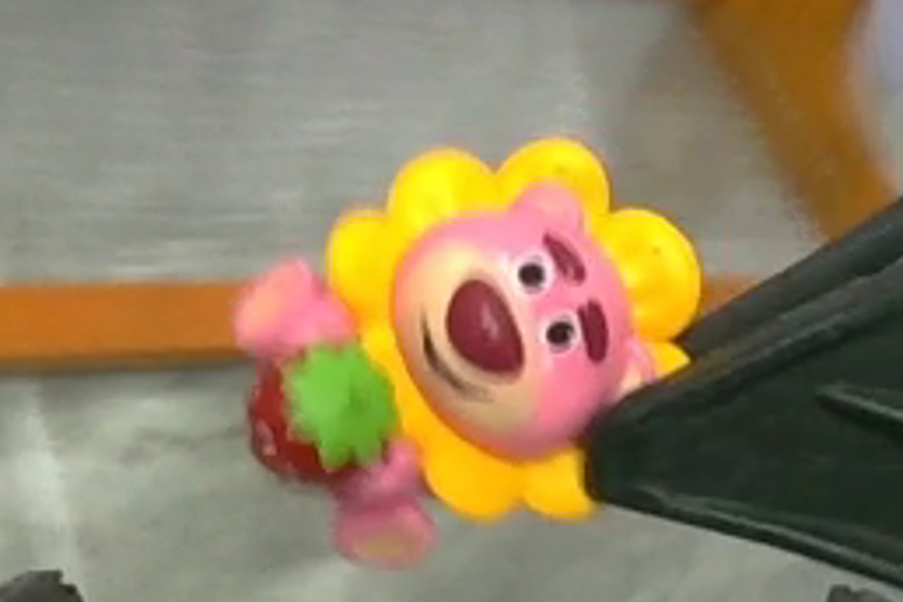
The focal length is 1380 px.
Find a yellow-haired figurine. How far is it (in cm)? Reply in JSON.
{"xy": [495, 302], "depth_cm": 19.0}
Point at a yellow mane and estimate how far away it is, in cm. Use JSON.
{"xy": [481, 484], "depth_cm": 19.9}
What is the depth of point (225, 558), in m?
0.34
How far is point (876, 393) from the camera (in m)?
0.19
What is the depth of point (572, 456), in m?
0.20
